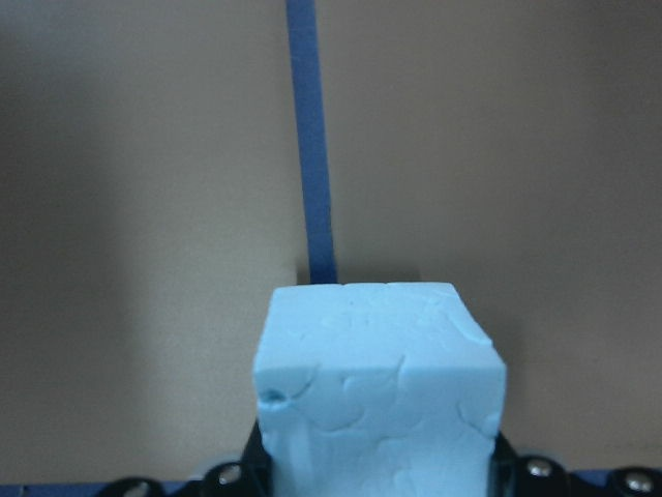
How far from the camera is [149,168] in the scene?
180 millimetres

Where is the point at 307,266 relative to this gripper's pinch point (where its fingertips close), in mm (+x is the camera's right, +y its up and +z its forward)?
(-21, 51, 19)

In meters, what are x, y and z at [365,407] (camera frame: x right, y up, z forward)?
(0.008, -0.037, 0.113)

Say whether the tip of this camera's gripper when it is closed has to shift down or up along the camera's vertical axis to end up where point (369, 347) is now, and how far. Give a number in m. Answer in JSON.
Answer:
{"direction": "up", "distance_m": 0.033}

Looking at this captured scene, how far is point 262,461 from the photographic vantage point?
0.113 m

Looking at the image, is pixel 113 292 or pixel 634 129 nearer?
pixel 634 129

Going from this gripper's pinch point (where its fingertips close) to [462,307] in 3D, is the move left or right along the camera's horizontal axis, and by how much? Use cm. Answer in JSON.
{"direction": "right", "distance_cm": 2.7}

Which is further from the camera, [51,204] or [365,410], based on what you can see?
[51,204]

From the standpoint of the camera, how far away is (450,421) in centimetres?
11.3

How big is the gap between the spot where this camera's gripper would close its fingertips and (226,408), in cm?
6.3

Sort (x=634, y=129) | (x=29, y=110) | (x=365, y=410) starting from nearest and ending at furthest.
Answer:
(x=365, y=410)
(x=634, y=129)
(x=29, y=110)

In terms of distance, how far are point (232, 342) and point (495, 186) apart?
0.114 m

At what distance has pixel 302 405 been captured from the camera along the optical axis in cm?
11.3

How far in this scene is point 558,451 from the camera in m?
0.180

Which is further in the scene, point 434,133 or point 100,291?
point 100,291

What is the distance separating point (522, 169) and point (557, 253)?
0.105 feet

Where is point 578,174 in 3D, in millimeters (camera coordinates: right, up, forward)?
(84, 25, 165)

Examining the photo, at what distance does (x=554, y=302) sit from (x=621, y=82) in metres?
0.078

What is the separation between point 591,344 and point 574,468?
49 mm

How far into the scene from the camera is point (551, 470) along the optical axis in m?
0.106

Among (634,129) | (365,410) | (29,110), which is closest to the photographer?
(365,410)

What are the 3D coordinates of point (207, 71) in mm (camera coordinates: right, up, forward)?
(-45, 63, 172)

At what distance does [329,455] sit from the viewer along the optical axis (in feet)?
0.378

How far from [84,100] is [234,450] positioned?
0.147m

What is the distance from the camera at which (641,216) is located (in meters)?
0.165

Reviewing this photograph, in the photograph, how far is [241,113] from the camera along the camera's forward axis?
173mm

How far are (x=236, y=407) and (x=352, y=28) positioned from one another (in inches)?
5.82
